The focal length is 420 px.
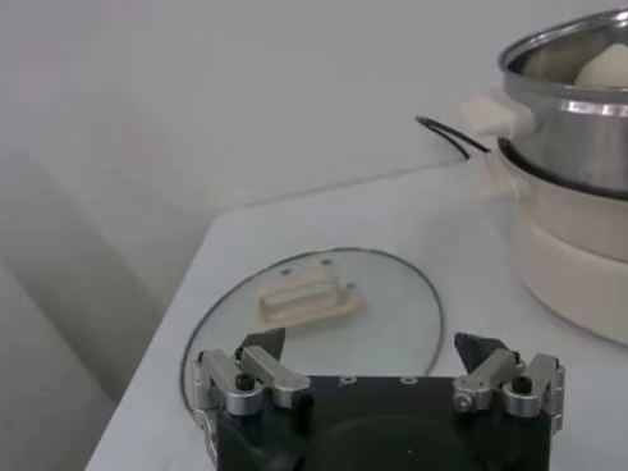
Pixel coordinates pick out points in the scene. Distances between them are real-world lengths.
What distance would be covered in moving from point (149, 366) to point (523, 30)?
2.174 feet

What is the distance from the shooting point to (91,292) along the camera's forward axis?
879mm

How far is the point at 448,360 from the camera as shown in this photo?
378 mm

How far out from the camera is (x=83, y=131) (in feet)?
2.298

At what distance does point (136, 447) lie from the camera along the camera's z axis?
391mm

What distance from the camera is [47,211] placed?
782mm

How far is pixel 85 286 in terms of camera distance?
34.25 inches

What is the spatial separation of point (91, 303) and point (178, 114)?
464 mm

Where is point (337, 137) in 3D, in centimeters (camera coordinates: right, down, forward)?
(3.9, -15.9, 68.7)

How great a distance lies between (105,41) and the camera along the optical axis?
0.629 m

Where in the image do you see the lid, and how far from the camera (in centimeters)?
[310,307], 43.5 centimeters

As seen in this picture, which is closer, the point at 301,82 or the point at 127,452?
the point at 127,452

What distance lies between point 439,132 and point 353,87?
15.5 cm

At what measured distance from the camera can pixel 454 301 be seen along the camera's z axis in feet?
1.427

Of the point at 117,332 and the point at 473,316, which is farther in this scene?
the point at 117,332

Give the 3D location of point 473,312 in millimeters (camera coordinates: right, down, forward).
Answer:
(163, 79, 416)

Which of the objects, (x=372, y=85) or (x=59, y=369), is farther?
(x=59, y=369)

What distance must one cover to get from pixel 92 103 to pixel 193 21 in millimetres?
209
